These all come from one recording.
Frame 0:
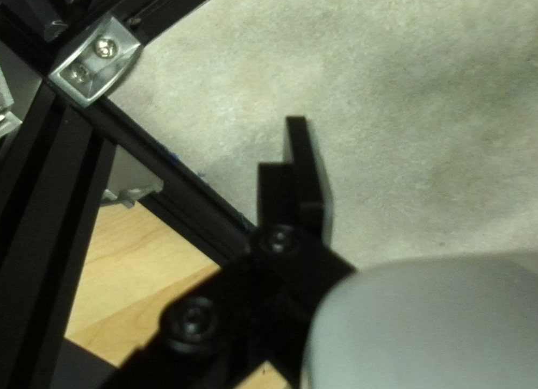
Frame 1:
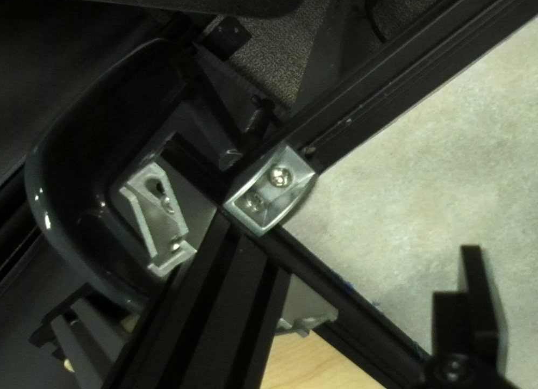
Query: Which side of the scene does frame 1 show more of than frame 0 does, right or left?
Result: left
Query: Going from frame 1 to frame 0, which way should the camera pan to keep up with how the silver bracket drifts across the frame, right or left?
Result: left
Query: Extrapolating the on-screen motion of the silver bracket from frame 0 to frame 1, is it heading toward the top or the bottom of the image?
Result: the bottom
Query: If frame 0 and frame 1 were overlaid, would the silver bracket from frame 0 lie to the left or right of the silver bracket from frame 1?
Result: left
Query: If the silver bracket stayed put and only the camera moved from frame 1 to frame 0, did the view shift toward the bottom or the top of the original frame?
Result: the bottom
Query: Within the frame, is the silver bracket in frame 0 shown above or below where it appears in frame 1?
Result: above
